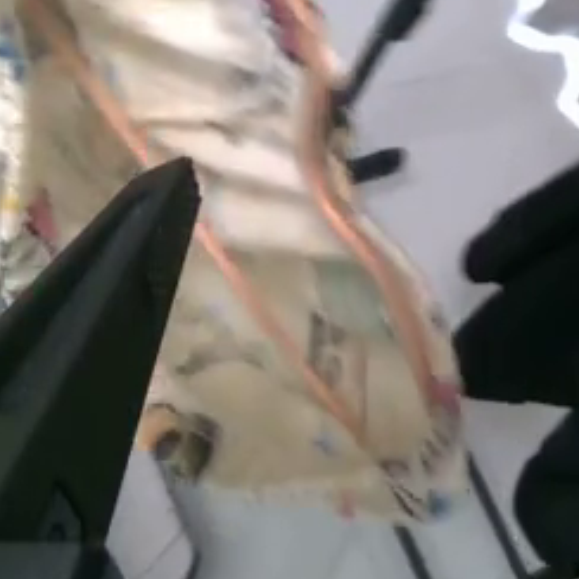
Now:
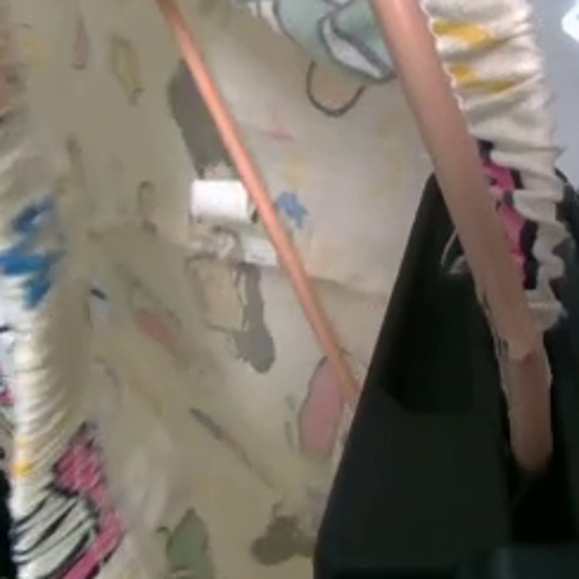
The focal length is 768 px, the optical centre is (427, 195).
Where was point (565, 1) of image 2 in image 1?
[507, 9]
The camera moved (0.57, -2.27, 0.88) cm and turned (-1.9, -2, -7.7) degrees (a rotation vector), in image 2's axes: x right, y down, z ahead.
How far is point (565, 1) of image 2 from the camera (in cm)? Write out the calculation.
Same point in image 1: (507, 9)
Lens distortion: small
Corrected for the turn = (507, 9) rotated by (1.9, 2, 7.7) degrees = (561, -5)
Disparity in y = -5 − 1 = -6 px, too small to triangulate
Depth ≈ 158.5 cm
